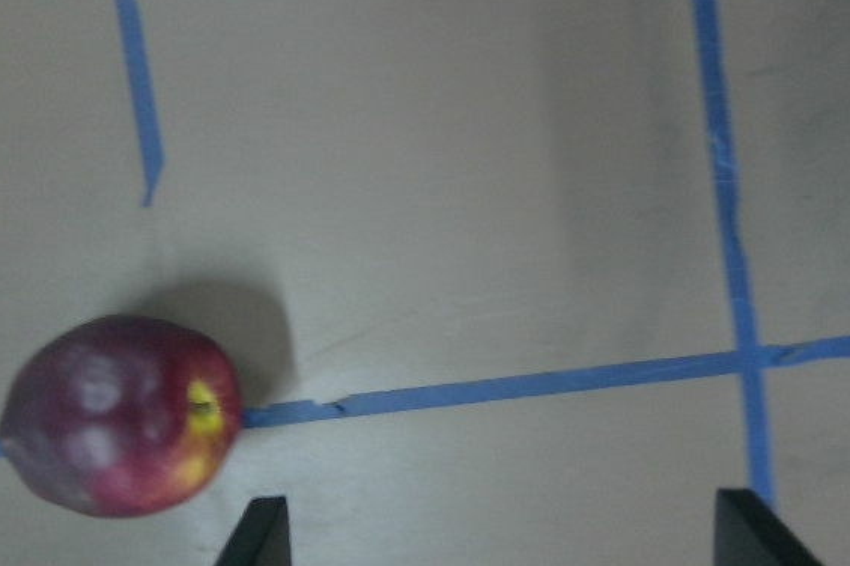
If the end effector travels 17 cm straight along where it's pointed, does it stop short of the dark maroon apple near x=122, y=414? no
Can you confirm the dark maroon apple near x=122, y=414 lies to the right of the end effector? no
